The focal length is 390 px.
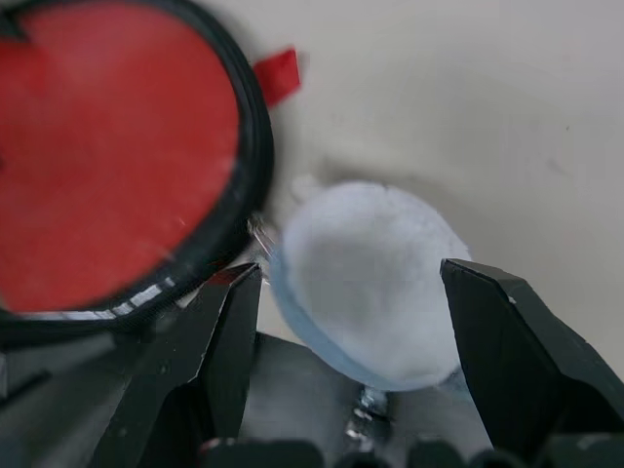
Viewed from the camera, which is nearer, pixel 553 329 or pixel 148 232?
pixel 553 329

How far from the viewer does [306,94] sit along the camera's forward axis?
0.205m

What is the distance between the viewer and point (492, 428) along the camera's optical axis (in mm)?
76

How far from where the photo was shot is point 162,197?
0.189 meters

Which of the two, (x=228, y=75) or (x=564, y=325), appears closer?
(x=564, y=325)

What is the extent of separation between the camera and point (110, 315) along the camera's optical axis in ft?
0.591

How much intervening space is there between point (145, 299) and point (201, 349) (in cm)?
13.1

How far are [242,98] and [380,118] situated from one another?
7.2cm

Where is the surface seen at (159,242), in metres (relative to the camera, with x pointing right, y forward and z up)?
(-0.071, 0.185, -0.004)

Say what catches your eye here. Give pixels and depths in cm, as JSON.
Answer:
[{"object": "pale blue fluffy charm", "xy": [366, 288], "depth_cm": 14.1}]

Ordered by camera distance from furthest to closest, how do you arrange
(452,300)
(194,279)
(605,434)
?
(194,279)
(452,300)
(605,434)

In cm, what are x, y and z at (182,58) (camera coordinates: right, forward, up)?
(-6.5, 20.1, 9.3)

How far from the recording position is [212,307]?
7.3cm

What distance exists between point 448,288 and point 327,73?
14.7 centimetres

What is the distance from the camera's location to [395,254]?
0.141 metres

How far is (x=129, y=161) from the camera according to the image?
7.59 inches

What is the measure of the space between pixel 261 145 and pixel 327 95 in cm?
4.9

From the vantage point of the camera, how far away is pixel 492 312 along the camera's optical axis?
0.256 ft
